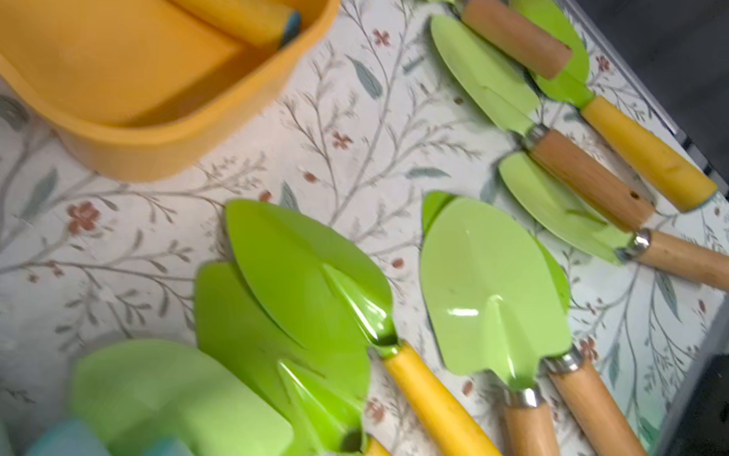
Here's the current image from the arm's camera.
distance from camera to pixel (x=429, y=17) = 13in.
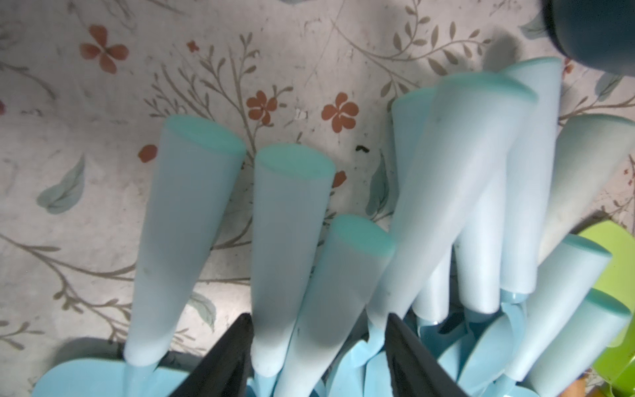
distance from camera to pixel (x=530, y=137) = 4in.
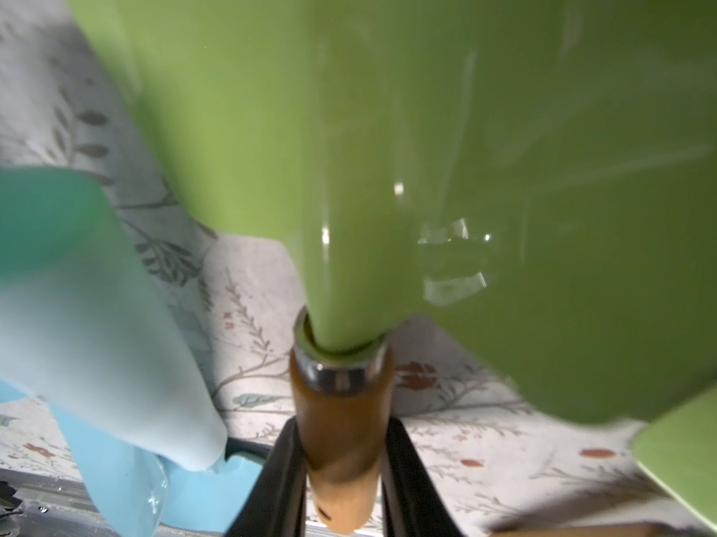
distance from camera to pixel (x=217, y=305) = 3in.
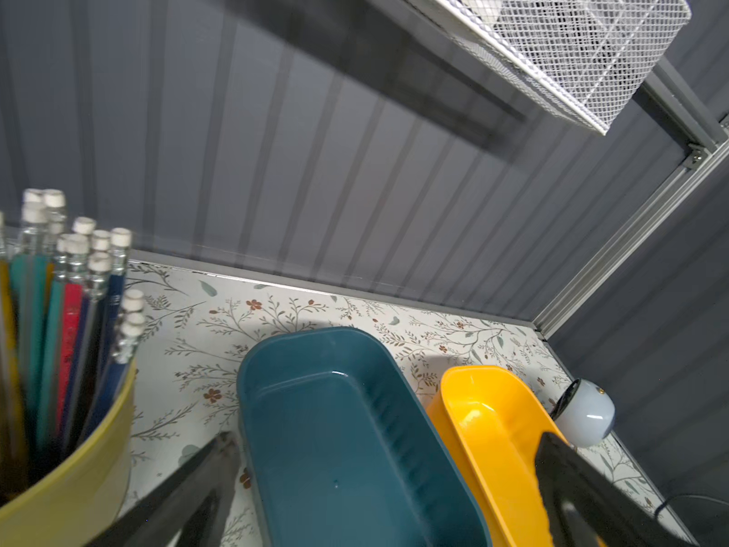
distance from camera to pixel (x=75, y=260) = 5in.
